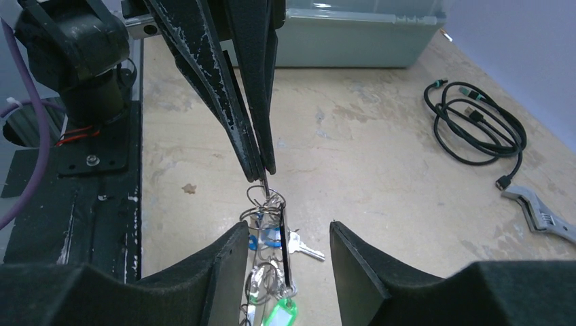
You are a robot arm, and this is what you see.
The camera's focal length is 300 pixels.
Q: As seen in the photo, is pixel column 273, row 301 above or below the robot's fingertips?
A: Below
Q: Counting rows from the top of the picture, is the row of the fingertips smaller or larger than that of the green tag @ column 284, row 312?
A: Smaller
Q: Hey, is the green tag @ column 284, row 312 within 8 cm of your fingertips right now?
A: No
